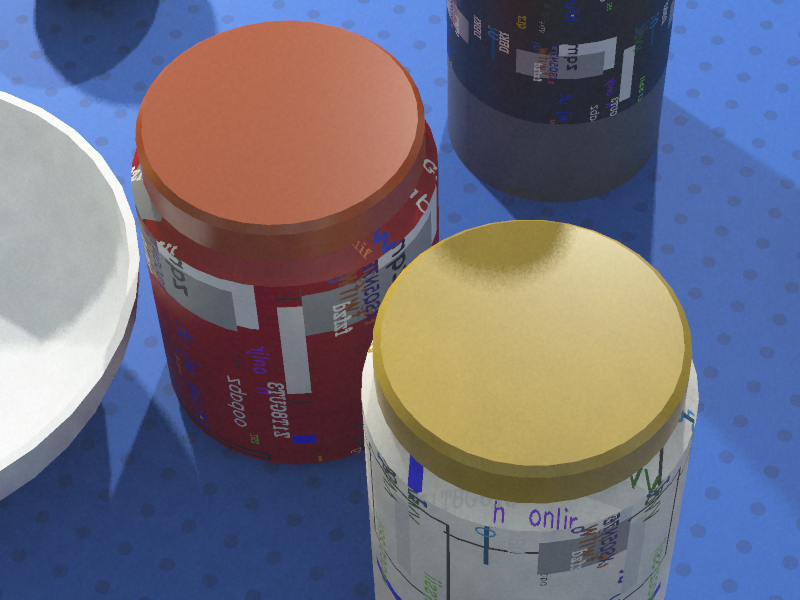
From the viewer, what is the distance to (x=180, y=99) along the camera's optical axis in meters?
0.546

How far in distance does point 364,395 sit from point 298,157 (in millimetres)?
89

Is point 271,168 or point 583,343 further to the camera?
point 271,168

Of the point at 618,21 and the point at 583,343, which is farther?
the point at 618,21

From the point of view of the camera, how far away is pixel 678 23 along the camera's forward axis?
2.375 feet

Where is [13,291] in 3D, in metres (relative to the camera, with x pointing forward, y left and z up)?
(0.644, 0.129, 0.003)

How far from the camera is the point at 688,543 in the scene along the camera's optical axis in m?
0.589

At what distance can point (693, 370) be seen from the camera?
1.553 feet

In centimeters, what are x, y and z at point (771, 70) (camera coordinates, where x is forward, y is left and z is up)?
(70.8, -13.6, 8.4)

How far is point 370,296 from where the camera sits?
54.6cm

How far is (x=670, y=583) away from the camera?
581mm

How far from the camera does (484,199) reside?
67.4cm

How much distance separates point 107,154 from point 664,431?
1.004 ft

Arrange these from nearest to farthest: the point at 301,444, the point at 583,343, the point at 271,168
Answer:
1. the point at 583,343
2. the point at 271,168
3. the point at 301,444

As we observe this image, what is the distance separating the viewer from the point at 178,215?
52.7 cm

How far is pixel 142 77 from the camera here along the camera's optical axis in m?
0.713

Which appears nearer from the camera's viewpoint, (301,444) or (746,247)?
(301,444)

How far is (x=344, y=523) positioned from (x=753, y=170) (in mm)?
200

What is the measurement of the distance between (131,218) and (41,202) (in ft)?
0.186

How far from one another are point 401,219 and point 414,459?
10.4 centimetres

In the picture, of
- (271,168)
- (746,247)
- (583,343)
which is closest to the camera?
(583,343)

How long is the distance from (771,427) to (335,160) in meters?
0.177

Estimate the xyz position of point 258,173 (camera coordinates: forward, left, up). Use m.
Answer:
(0.529, 0.039, 0.035)
